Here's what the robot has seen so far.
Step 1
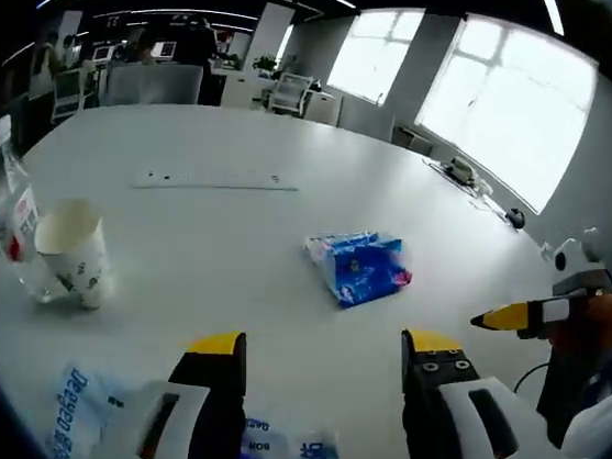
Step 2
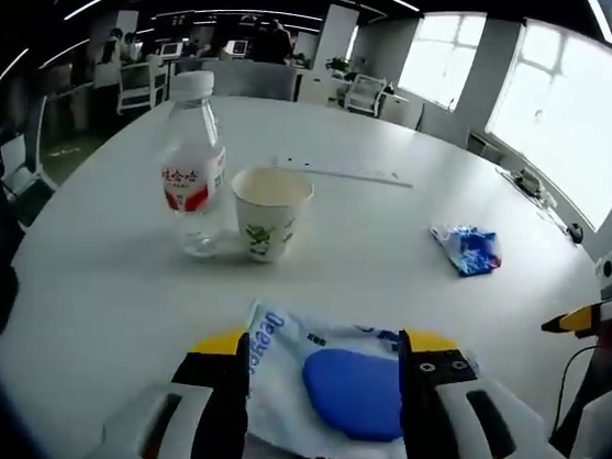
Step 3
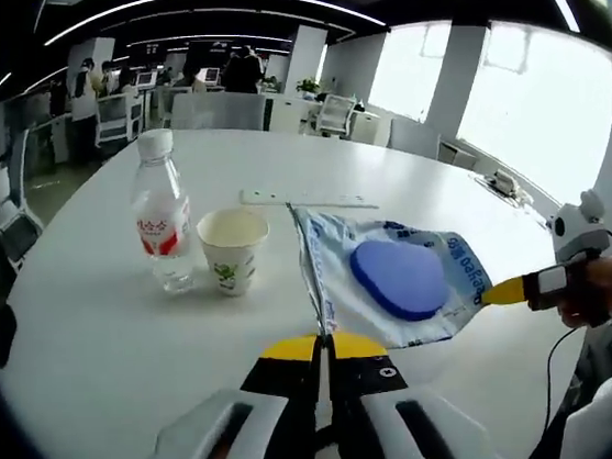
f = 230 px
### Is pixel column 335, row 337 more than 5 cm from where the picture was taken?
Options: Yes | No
Yes

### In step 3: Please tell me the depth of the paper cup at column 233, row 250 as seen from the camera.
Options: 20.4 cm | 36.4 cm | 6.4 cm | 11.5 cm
20.4 cm

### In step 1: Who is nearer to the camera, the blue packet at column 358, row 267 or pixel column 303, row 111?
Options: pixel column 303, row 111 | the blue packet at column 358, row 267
the blue packet at column 358, row 267

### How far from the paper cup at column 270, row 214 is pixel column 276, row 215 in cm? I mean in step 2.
0.5 cm

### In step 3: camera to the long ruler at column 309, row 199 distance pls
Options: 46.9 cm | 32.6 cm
46.9 cm

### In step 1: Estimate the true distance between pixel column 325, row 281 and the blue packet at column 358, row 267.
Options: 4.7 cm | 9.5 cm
4.7 cm

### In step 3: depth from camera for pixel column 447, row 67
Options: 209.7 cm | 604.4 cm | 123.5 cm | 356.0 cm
209.7 cm

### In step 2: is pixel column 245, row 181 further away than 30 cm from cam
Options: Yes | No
No

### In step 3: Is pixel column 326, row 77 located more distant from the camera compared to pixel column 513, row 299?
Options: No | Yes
Yes

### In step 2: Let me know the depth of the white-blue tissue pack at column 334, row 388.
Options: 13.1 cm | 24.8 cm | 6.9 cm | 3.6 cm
13.1 cm

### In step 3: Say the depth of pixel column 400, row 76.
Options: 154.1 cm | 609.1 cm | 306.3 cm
306.3 cm

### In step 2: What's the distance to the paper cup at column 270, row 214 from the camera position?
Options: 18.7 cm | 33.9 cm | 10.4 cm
18.7 cm

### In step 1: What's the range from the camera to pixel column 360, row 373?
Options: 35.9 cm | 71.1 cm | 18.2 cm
18.2 cm

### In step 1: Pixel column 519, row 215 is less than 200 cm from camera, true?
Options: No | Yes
Yes

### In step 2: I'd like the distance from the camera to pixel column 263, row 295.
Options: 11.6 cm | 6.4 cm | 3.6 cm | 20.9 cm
20.9 cm

